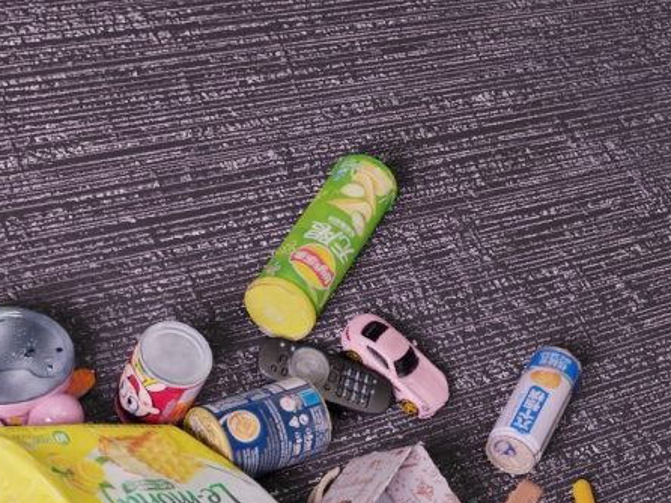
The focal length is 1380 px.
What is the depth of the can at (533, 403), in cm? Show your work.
Opposite edges: (564, 348), (502, 470)
Actual span ≈ 13.4 cm
Apparent span = √((564 − 502)² + (470 − 348)²) = 137 px
Distance = focal length × actual span / apparent span = 1380 × 13.4 / 137 = 135.0 cm
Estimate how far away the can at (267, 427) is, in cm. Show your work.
Opposite edges: (193, 434), (320, 395)
Actual span ≈ 11.7 cm
Apparent span = √((320 − 193)² + (434 − 395)²) = 133 px
Distance = focal length × actual span / apparent span = 1380 × 11.7 / 133 = 121.4 cm
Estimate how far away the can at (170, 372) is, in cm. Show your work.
Opposite edges: (166, 320), (166, 423)
Actual span ≈ 8.9 cm
Apparent span = 423 − 320 = 103 px
Distance = focal length × actual span / apparent span = 1380 × 8.9 / 103 = 119.2 cm
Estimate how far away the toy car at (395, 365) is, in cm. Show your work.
Opposite edges: (350, 317), (441, 407)
Actual span ≈ 12.3 cm
Apparent span = √((441 − 350)² + (407 − 317)²) = 128 px
Distance = focal length × actual span / apparent span = 1380 × 12.3 / 128 = 132.6 cm
